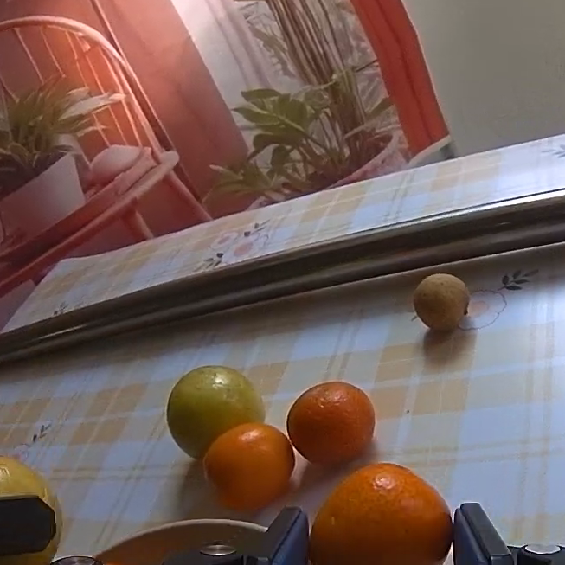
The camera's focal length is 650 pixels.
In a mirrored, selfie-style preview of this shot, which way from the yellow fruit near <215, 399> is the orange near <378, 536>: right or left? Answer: left
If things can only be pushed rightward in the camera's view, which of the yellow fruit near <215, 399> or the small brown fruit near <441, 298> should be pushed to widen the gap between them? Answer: the small brown fruit
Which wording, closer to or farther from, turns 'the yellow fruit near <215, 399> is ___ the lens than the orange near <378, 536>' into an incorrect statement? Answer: closer to
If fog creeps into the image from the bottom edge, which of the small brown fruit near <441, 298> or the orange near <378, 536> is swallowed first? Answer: the orange
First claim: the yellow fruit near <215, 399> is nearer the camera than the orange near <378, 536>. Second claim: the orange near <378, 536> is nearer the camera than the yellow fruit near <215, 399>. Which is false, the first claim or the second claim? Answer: the first claim
